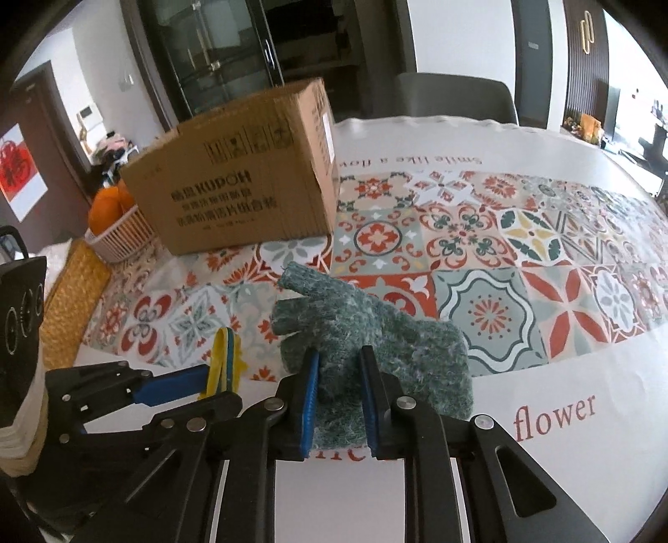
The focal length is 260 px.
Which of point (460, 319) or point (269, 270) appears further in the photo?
point (269, 270)

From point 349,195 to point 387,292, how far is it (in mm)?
160

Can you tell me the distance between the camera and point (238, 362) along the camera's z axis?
0.150 m

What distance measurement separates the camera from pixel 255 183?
0.218m

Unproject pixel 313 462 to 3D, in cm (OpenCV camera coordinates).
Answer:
(-1.6, 11.8, 14.5)

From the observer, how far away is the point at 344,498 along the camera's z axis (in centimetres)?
12.6

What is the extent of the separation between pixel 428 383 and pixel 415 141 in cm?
43.5

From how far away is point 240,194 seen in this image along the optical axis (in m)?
0.228

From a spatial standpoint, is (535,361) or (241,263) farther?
(241,263)

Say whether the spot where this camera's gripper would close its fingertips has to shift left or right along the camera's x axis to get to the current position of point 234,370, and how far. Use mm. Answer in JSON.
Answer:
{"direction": "left", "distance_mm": 65}

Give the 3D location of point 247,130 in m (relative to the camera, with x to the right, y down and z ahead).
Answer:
(-0.074, -0.130, 0.174)

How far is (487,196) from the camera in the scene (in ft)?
0.909

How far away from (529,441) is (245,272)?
11.92 inches

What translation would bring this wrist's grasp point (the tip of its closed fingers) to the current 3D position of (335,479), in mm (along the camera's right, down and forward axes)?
(-3, 89, 6)

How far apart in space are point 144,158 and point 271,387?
0.842 ft

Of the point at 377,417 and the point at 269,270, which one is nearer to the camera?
the point at 377,417

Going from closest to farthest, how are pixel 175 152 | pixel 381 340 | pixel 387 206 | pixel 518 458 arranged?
pixel 518 458 < pixel 381 340 < pixel 175 152 < pixel 387 206

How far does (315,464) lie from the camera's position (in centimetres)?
14.3

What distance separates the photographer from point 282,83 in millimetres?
1095

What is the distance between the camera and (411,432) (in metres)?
0.067

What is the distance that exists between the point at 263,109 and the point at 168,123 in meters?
1.707

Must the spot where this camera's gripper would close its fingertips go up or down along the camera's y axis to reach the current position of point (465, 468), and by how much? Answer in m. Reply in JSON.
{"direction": "down", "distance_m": 0.019}

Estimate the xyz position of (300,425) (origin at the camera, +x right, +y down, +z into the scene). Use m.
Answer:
(-0.011, 0.042, 0.071)

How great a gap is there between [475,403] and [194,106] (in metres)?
1.916

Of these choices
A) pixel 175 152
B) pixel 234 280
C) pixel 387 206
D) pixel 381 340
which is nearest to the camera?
pixel 381 340

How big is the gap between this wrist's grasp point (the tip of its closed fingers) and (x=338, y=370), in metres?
0.016

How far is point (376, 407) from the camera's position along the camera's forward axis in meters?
0.077
